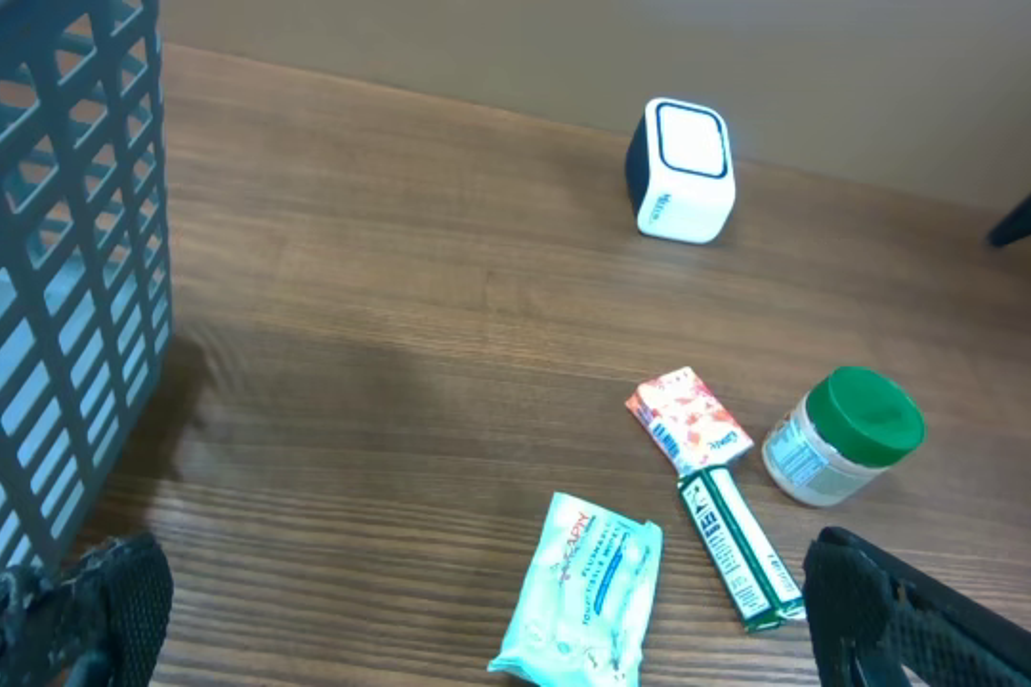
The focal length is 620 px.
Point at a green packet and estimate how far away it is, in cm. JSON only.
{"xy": [762, 588], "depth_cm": 35.6}
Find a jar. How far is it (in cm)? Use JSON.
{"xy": [852, 428], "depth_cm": 37.4}
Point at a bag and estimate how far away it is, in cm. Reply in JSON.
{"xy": [571, 645], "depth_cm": 30.7}
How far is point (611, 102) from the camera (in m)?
0.71
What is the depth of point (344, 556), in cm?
34.3
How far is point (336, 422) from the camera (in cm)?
39.7
